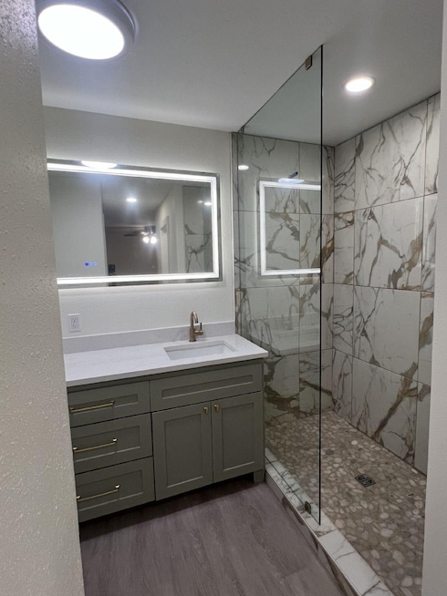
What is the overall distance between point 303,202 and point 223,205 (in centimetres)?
70

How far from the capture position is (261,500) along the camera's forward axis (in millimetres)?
1896

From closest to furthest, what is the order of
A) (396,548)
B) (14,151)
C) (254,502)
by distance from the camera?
(14,151) < (396,548) < (254,502)

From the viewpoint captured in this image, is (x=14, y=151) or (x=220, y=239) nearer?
(x=14, y=151)

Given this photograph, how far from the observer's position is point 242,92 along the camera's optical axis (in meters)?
1.73

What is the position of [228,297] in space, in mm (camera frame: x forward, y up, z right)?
(2443, 10, 47)

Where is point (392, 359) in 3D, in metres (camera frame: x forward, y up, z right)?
(2.22, -0.45, 1.25)

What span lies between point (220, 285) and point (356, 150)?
5.14ft

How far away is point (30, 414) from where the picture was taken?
0.56 m

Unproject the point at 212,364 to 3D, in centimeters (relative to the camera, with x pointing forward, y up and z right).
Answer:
(185, -39, -6)

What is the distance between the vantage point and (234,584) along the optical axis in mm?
1428

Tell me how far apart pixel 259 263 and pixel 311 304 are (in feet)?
1.56

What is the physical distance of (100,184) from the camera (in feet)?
6.70

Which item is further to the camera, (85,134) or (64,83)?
(85,134)

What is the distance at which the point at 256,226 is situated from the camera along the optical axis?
7.23 feet

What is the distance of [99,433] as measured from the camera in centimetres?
169

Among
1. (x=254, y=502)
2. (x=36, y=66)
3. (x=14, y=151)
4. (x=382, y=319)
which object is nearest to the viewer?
(x=14, y=151)

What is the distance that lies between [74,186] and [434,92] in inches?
89.6

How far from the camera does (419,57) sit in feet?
4.69

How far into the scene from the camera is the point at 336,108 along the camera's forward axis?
2004 millimetres

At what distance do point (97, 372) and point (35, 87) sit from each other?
1.37 m

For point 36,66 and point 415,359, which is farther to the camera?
point 415,359

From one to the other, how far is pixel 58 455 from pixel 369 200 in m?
2.48
